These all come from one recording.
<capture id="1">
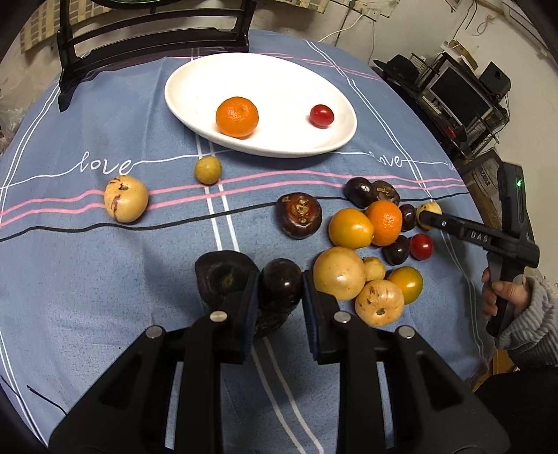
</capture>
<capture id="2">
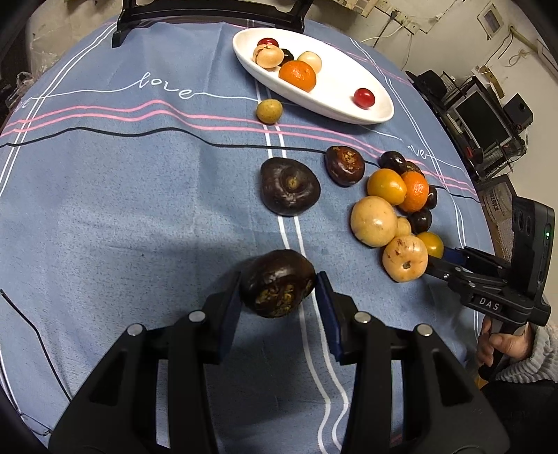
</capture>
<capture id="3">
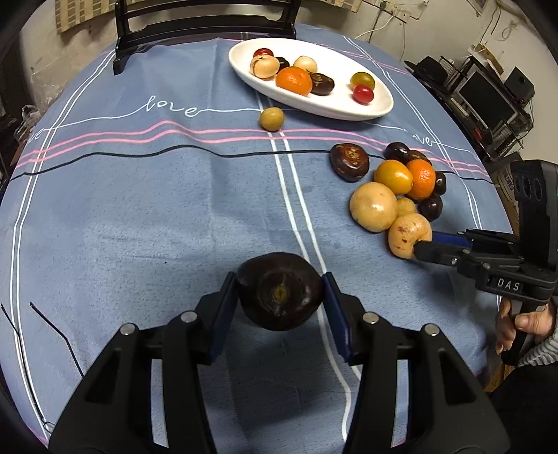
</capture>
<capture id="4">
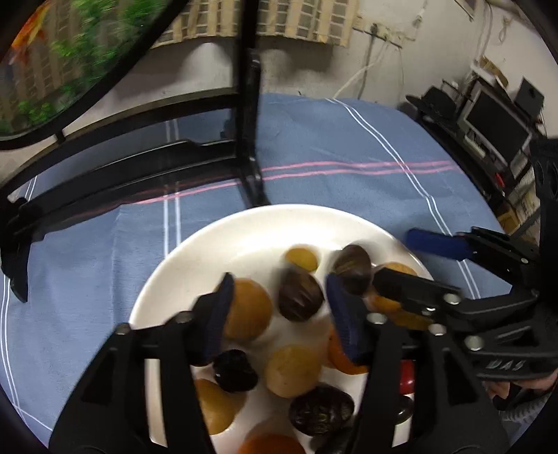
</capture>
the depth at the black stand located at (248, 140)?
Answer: I'd say 17.6 centimetres.
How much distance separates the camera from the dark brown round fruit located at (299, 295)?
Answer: The dark brown round fruit located at (299, 295) sits about 13.2 centimetres away.
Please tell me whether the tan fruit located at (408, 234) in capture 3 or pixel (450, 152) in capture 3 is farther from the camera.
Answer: My answer is pixel (450, 152) in capture 3.
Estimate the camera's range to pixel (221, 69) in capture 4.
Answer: Roughly 62.6 centimetres.
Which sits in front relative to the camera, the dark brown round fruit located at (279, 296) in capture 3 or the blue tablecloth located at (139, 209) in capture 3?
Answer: It's the dark brown round fruit.
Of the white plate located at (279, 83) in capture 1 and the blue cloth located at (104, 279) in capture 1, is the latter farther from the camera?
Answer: no
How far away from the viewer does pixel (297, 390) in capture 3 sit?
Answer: Maybe 11.0 centimetres.
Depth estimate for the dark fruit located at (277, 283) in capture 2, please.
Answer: 10.0 centimetres from the camera.
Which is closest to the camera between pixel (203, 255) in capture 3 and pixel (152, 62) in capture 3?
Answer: It's pixel (203, 255) in capture 3.
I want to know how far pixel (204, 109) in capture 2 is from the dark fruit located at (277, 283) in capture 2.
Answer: It comes to 17.6 centimetres.
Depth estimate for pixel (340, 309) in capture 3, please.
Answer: Somewhere near 8.4 centimetres.
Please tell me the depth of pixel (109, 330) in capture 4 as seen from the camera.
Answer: Approximately 11.8 centimetres.
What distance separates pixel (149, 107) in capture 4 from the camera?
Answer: Its depth is about 12.9 centimetres.
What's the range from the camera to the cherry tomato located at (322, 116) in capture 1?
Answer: 24.5 centimetres.
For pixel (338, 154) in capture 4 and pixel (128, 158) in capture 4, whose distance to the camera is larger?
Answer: Pixel (338, 154) in capture 4 is deeper.
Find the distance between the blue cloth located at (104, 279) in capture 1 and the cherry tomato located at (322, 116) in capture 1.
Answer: Looks like 29.0 centimetres.
